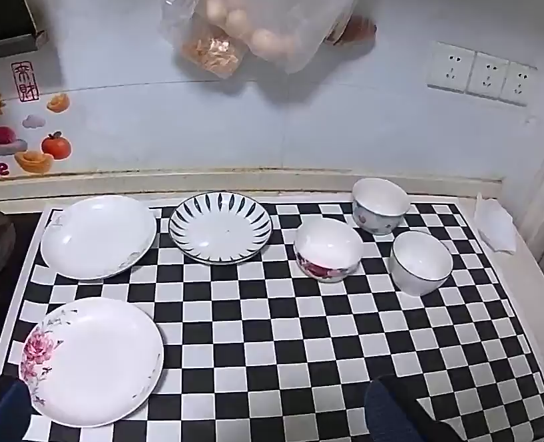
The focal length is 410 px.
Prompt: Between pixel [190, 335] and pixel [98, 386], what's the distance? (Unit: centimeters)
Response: The distance is about 14.6 cm.

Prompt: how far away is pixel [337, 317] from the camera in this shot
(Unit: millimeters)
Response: 591 mm or so.

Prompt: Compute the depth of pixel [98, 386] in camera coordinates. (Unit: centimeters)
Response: The depth is 46.3 cm.

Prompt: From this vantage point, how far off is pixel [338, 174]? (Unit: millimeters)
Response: I'd say 799 mm.

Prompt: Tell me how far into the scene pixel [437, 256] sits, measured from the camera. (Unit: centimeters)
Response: Somewhere near 64.0 cm.

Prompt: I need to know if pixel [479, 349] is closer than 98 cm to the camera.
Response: Yep.

